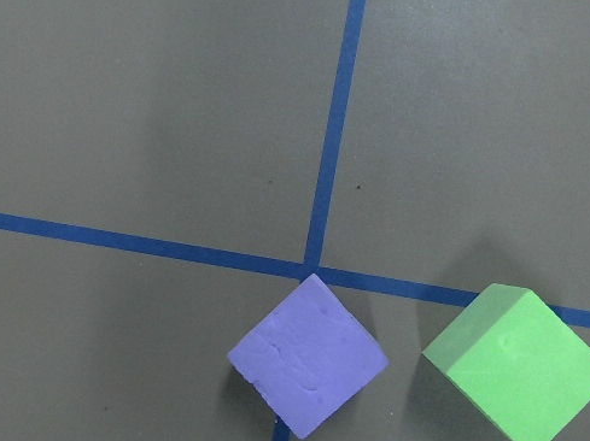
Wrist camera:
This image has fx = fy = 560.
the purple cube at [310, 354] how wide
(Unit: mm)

Close to 61 mm.

